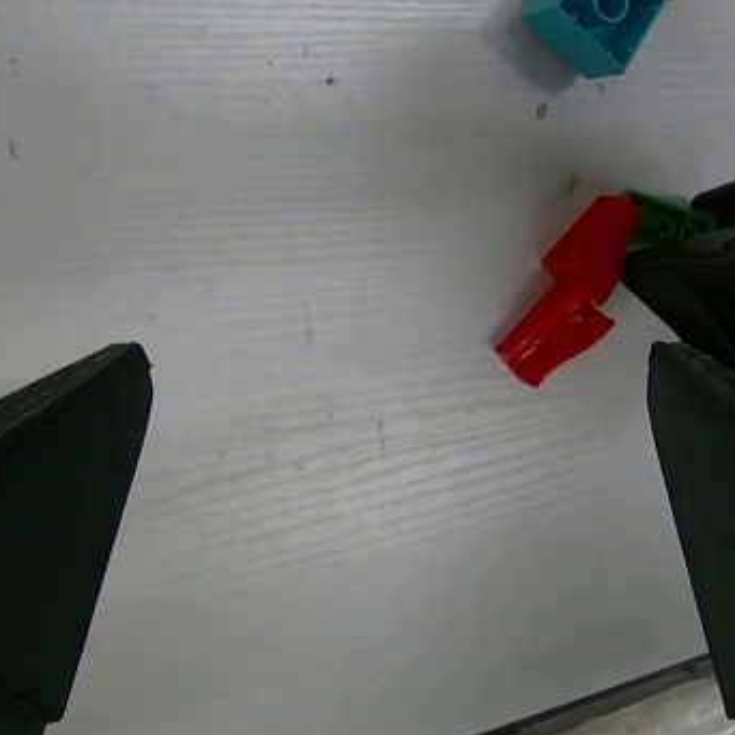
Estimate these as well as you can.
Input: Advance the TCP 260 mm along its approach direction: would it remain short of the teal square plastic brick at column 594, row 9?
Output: no
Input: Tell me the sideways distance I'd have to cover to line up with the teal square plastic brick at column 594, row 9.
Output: right by 5.6 cm
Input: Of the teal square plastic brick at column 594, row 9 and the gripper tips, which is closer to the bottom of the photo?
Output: the gripper tips
